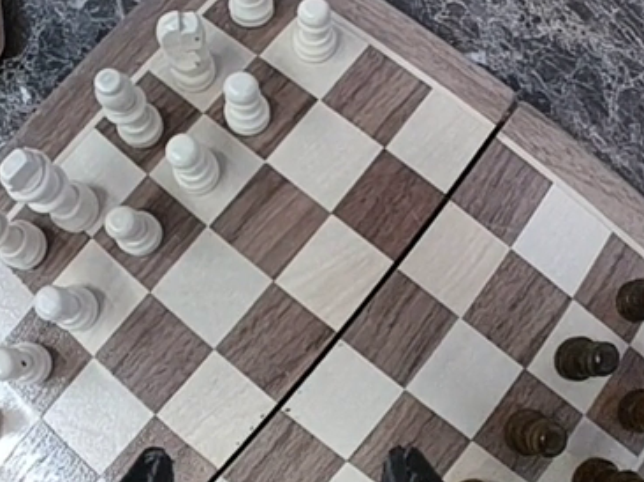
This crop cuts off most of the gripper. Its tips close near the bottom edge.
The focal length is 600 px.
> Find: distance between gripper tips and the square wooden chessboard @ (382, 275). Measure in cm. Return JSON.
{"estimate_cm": 11.4}
